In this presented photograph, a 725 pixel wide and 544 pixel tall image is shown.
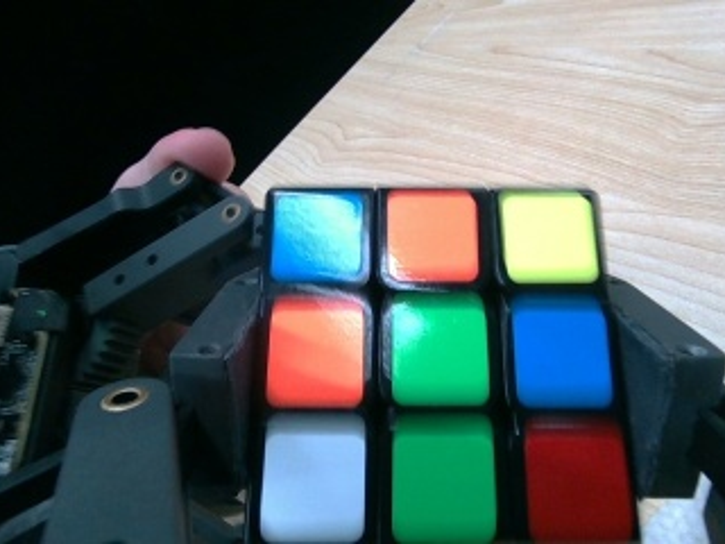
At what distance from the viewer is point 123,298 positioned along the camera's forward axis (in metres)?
0.125

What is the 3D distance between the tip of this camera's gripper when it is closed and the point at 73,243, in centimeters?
9.3

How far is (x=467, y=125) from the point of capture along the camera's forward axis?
1.033 ft

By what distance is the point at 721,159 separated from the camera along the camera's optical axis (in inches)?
7.88

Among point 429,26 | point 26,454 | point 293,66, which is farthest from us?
point 293,66

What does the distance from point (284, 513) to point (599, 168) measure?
22.2cm

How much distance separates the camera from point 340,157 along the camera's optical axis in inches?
15.26

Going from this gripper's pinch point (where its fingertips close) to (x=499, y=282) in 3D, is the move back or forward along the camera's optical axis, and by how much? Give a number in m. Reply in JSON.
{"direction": "back", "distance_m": 0.023}

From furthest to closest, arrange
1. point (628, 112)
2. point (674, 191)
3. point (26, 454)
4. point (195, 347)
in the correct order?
point (628, 112)
point (674, 191)
point (26, 454)
point (195, 347)

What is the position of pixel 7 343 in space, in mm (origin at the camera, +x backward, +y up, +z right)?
(-120, -17, -84)

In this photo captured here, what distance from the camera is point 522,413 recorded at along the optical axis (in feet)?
0.251

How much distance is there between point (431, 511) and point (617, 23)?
0.318m

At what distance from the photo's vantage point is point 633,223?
207mm

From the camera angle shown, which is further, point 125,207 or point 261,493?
point 125,207

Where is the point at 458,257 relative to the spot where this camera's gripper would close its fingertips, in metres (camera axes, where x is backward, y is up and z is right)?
(0.028, 0.009, 0.003)

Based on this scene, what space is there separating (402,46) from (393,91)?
0.224 feet

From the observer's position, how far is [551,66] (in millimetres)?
301

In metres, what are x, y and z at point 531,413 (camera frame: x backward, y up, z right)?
(-0.077, -0.022, 0.027)

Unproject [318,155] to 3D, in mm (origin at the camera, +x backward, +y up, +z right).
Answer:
(-411, 97, -36)

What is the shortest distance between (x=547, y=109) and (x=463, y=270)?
0.760 feet

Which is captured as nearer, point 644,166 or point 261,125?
point 644,166

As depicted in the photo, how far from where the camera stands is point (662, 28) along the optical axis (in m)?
0.264

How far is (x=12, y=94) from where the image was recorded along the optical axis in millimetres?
782

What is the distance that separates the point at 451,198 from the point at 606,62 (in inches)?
9.80

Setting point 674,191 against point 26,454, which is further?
point 674,191

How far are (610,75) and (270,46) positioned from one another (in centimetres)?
81.7

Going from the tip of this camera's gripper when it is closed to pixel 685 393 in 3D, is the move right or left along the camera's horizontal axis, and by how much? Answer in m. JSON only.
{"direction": "right", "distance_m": 0.031}
